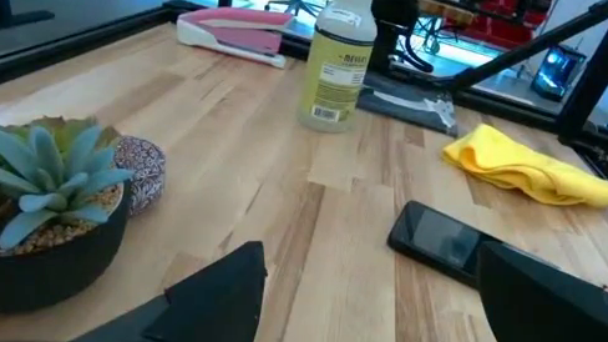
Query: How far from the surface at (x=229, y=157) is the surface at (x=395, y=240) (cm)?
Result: 18.6
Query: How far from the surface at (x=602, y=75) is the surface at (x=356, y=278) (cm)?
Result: 61.0
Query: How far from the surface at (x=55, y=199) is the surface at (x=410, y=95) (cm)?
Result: 58.5
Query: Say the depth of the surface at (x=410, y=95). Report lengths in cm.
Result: 67.6
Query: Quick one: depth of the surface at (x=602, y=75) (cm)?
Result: 64.3
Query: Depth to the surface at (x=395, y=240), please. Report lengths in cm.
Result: 36.3
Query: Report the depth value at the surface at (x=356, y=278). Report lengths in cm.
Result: 32.6
